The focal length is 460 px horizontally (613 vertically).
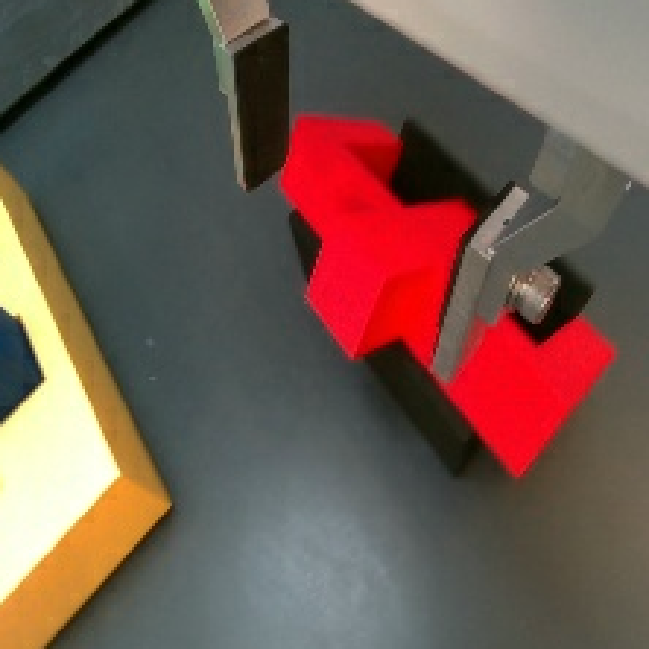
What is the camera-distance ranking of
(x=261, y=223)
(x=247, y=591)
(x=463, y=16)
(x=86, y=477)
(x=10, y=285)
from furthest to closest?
(x=261, y=223)
(x=10, y=285)
(x=247, y=591)
(x=86, y=477)
(x=463, y=16)

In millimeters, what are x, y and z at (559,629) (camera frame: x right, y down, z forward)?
(103, 100, 197)

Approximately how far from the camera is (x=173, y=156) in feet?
1.105

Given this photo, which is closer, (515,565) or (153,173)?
(515,565)

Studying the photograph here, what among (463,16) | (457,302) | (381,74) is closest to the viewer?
(463,16)

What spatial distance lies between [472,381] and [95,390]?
0.183 m

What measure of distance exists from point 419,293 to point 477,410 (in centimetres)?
4.2

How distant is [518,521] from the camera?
0.705ft

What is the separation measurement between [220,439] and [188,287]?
3.25 inches

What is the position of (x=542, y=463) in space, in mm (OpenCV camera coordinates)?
(106, 51, 223)

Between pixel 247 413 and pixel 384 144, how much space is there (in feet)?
0.445

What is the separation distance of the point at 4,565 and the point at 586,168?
0.770ft

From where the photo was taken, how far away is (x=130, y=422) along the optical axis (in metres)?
0.256

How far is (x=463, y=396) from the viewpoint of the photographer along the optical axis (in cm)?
18.5

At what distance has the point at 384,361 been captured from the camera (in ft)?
0.733

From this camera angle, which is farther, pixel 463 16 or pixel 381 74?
pixel 381 74

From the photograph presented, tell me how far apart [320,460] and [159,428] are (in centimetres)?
9.6

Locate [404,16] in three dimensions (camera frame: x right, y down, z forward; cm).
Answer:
(1.3, -3.8, 7.6)

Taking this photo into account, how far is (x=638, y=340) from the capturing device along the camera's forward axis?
0.236 meters

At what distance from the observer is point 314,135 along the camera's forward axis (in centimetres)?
22.3

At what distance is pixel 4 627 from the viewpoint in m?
0.195

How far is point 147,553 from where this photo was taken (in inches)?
9.36

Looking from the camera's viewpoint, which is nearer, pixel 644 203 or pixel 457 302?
pixel 457 302
